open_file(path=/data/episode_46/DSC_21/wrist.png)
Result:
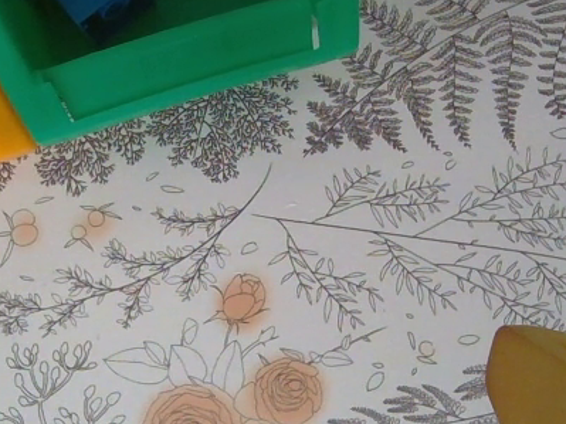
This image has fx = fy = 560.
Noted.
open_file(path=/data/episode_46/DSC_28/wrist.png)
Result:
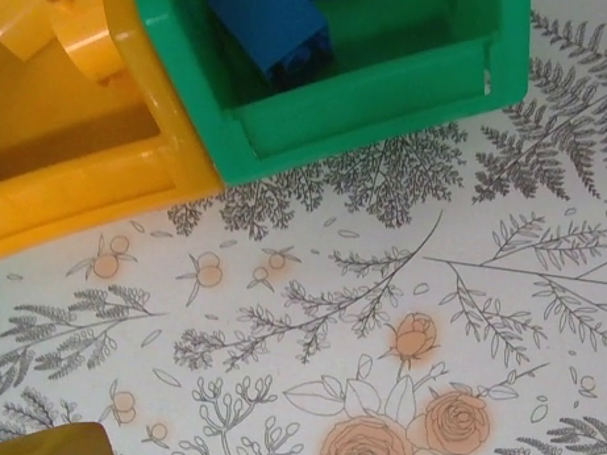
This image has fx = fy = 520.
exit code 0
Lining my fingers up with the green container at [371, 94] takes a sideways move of 0.3cm right.
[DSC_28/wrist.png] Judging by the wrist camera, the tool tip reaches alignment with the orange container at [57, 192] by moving up.
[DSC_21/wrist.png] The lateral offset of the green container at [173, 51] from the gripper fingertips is 1.1cm left.
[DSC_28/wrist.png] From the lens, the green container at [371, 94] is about 18.4cm away.
